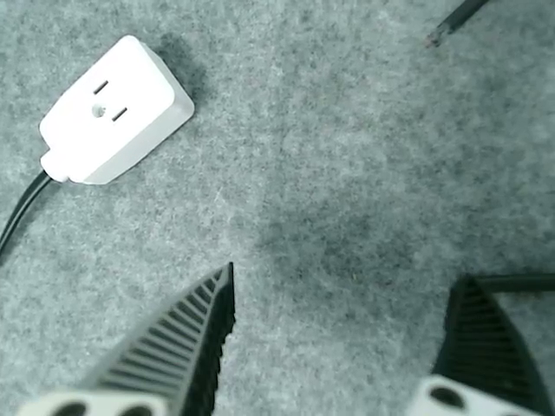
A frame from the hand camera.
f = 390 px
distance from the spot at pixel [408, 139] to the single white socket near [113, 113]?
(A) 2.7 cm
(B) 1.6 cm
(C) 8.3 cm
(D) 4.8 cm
C
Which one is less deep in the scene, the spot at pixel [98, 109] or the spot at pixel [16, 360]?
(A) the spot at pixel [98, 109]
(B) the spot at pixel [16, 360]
A
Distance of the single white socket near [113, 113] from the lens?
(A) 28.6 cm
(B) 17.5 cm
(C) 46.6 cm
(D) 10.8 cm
D
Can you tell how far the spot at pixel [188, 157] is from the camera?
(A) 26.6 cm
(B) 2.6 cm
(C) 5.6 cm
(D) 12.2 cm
D
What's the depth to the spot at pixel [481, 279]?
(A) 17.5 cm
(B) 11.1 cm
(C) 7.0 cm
B
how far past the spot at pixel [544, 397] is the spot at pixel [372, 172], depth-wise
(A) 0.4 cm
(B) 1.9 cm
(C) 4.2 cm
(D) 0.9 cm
C
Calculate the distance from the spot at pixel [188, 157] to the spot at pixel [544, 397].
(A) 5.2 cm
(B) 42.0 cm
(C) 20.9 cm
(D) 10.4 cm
D
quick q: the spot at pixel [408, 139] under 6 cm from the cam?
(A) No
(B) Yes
A
